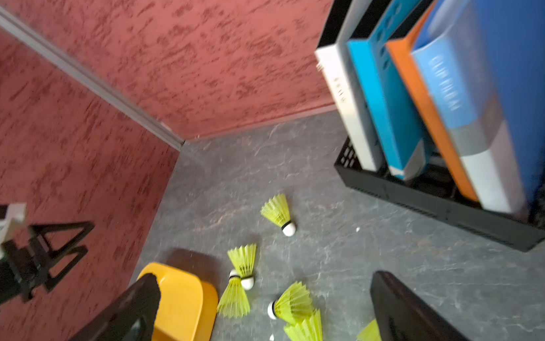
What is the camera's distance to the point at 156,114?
0.792 m

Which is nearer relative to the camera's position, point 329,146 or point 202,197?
point 329,146

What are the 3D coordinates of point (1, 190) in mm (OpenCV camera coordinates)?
(-647, 44, 506)

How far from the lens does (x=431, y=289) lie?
0.341 metres

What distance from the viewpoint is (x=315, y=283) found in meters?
0.420

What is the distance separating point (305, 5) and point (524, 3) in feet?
1.001

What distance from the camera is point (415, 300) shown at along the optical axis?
79 mm

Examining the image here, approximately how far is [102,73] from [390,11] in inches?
31.24

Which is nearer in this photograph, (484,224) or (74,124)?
(484,224)

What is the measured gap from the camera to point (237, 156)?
0.681 meters

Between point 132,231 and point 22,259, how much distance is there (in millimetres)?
461

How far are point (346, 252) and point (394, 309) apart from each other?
1.177ft

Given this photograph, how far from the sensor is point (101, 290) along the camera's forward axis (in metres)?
0.671

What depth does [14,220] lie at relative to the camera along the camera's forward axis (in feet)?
1.139

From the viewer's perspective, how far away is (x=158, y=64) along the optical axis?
58.6cm

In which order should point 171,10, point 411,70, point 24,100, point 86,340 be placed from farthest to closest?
point 24,100, point 171,10, point 411,70, point 86,340

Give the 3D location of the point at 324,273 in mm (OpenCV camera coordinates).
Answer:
(95, 174, 420)

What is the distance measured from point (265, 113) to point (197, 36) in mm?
273

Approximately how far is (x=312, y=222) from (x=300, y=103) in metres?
0.317

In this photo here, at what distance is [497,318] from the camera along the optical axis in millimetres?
301

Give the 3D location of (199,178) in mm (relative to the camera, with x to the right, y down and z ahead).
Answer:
(-244, 22, 732)

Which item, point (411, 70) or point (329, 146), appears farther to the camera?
point (329, 146)

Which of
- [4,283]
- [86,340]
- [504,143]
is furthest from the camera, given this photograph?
[4,283]
